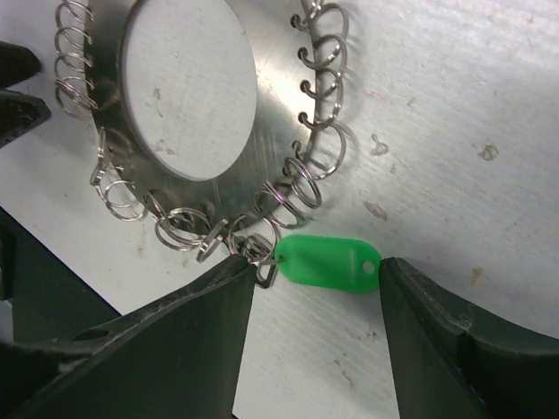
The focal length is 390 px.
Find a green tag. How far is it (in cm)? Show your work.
Pixel: (322, 262)
Edge pixels: (324, 287), (329, 237)
Size in the image = √((329 - 324)² + (287 - 237)²) = 50 px
Physical size ≈ 2.2 cm
Depth = focal length × physical size / size in the image = 390 × 2.2 / 50 = 17.2 cm
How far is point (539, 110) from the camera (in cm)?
11.5
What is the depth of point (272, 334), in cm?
19.3
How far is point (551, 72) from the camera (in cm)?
11.1
